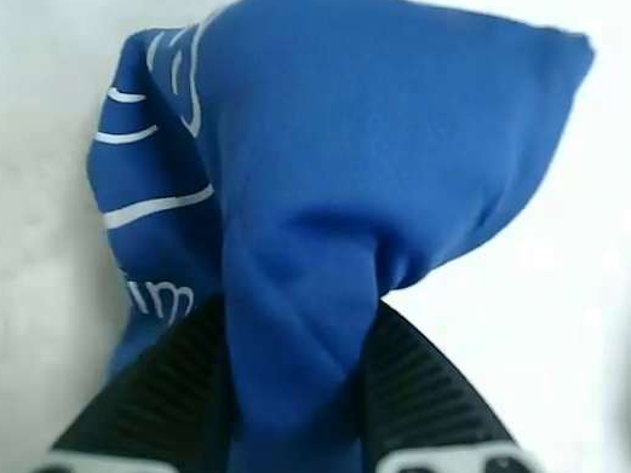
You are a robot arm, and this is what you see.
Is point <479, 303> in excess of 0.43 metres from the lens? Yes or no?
no

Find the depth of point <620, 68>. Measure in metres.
That's 0.189 metres.

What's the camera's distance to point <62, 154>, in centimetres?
Somewhere near 20.4 centimetres.

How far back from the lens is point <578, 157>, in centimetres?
Looks like 19.4 centimetres.

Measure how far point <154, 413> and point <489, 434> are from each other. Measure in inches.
Around 2.1 inches.

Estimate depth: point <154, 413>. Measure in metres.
The depth is 0.091 metres.

